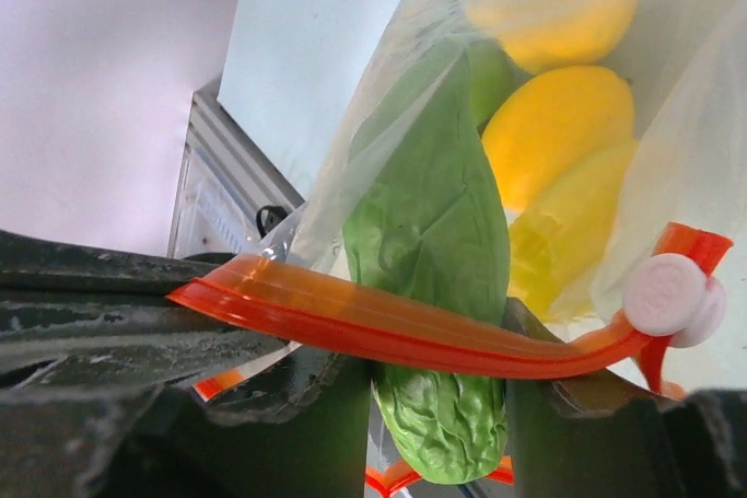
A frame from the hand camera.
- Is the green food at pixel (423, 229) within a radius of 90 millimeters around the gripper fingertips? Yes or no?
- yes
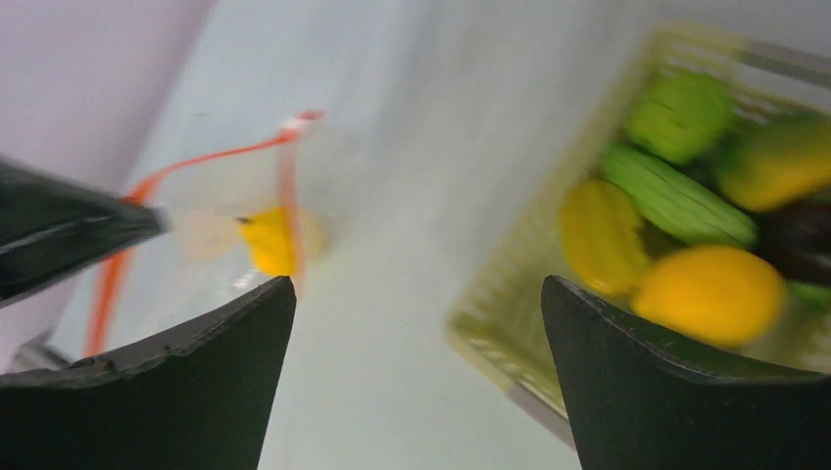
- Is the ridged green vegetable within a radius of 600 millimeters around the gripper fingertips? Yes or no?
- yes
